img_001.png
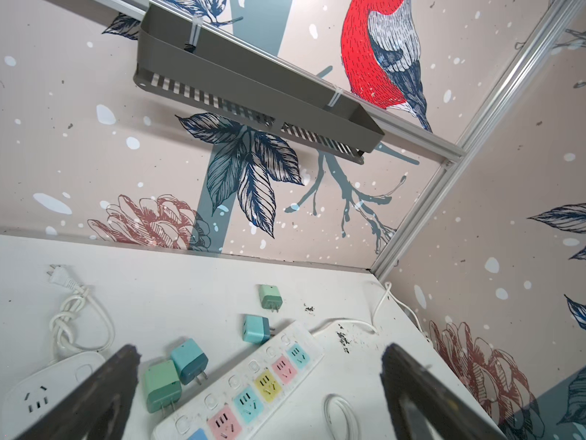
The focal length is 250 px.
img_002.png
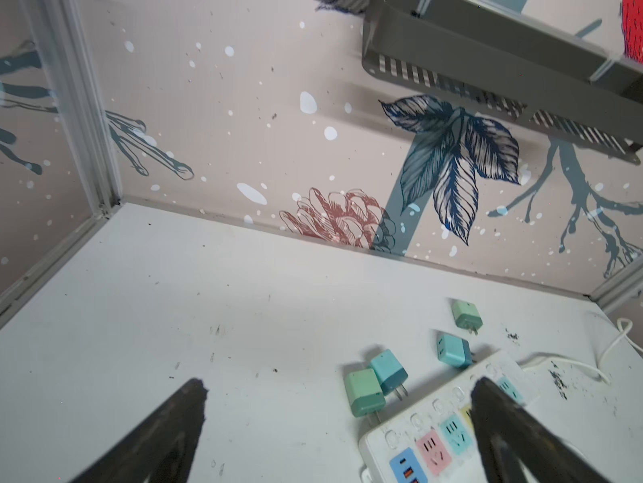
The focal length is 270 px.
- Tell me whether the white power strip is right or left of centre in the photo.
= right
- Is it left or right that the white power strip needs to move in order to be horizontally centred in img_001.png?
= right
